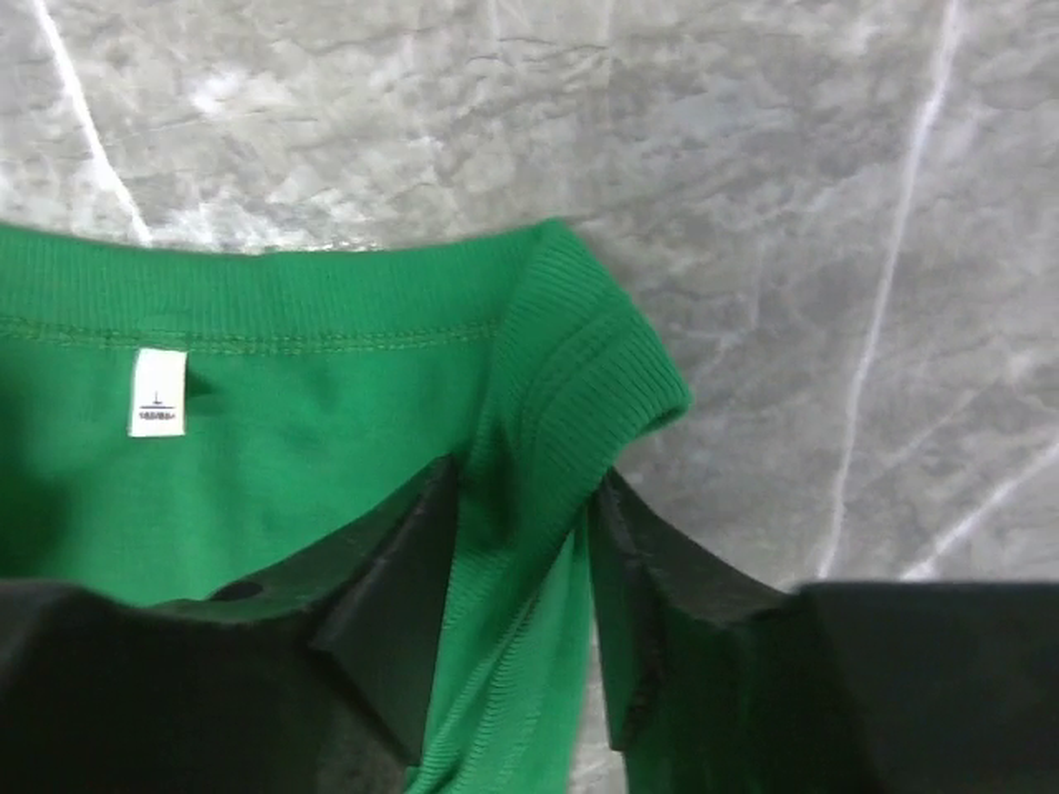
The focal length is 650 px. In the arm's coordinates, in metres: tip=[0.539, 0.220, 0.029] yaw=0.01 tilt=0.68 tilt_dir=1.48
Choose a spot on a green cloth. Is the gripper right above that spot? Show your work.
Green cloth: pixel (343, 368)
Spot straight below the gripper: (519, 474)
Offset right in the picture: about -0.038 m
Offset up in the picture: about 0.024 m
Picture right, in the arm's axes = (cos(yaw), sin(yaw)) = (cos(0.01), sin(0.01)) = (1.000, 0.010)
Picture up, in the arm's axes = (-sin(yaw), cos(yaw)) = (-0.010, 1.000)
Move = offset right * picture right + offset up * picture up = -0.038 * (1.000, 0.010) + 0.024 * (-0.010, 1.000) = (-0.038, 0.024) m
New position = tip + move = (0.539, 0.220) + (-0.038, 0.024) = (0.501, 0.244) m
Distance to move = sqrt((-0.038)^2 + 0.024^2) = 0.045 m
Lined up (within 0.02 m)? 0.045 >= 0.02, so no
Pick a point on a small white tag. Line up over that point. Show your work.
Small white tag: pixel (156, 414)
Spot straight below the gripper: (519, 474)
Offset right in the picture: about -0.078 m
Offset up in the picture: about 0.016 m
Picture right, in the arm's axes = (cos(yaw), sin(yaw)) = (cos(0.01), sin(0.01)) = (1.000, 0.010)
Picture up, in the arm's axes = (-sin(yaw), cos(yaw)) = (-0.010, 1.000)
Move = offset right * picture right + offset up * picture up = -0.078 * (1.000, 0.010) + 0.016 * (-0.010, 1.000) = (-0.078, 0.015) m
New position = tip + move = (0.539, 0.220) + (-0.078, 0.015) = (0.461, 0.235) m
Distance to move = sqrt((-0.078)^2 + 0.015^2) = 0.079 m
Already lined up (within 0.02 m)? 0.079 >= 0.02, so no
